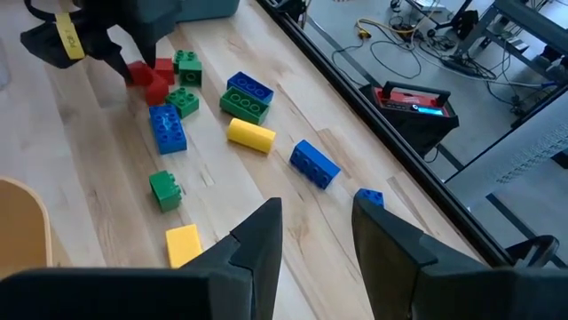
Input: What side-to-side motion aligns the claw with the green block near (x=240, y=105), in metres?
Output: My estimate is 0.080 m left.
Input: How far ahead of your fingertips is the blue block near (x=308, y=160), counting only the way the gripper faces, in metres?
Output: 0.253 m from the fingertips.
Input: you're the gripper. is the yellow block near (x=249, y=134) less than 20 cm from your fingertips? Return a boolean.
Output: false
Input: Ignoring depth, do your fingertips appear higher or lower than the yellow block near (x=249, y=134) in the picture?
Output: The fingertips are lower in the picture.
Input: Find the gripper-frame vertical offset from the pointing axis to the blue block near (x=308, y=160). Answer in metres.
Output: It's 0.074 m down.
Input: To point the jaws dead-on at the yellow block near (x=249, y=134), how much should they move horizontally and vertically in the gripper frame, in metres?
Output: It's 0.061 m left and 0.044 m down.
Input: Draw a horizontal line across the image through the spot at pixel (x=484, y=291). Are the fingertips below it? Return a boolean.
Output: False.
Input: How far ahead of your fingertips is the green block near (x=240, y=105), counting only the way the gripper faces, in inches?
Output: Approx. 12.7 in.
